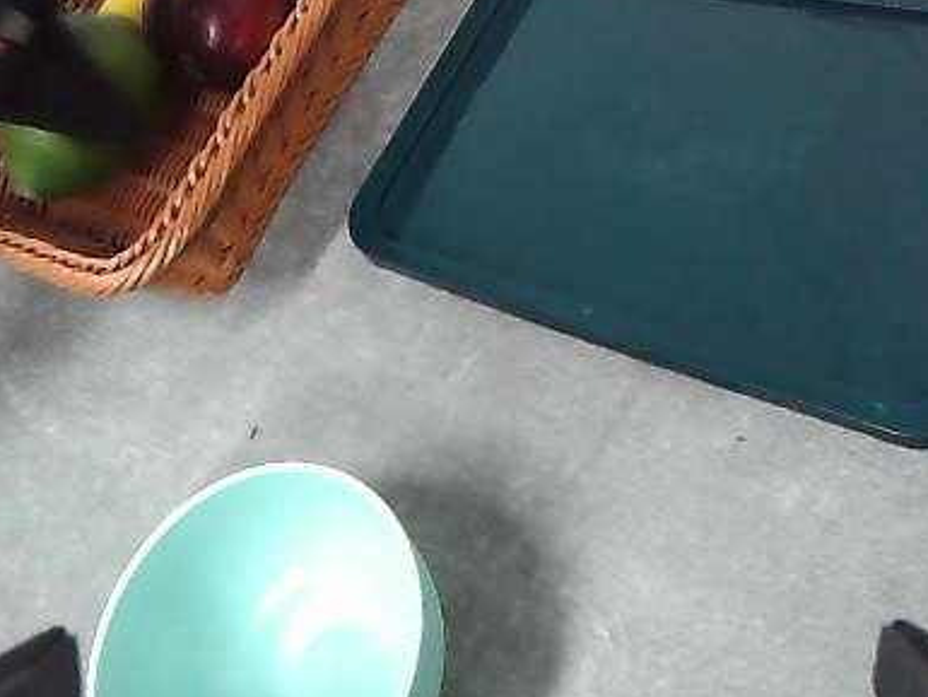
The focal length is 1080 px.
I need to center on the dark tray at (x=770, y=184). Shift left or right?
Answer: That's right.
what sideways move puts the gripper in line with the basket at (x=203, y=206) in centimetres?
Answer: My estimate is 10.7 cm to the left.
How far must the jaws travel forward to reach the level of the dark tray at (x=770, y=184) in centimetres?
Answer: 28.4 cm ahead.
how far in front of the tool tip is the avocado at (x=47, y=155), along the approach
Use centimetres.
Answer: Roughly 38.8 cm ahead of the tips.
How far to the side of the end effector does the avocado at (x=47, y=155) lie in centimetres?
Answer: Close to 19.2 cm to the left.
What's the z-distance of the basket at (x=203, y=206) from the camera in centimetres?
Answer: Depth: 42.5 cm.
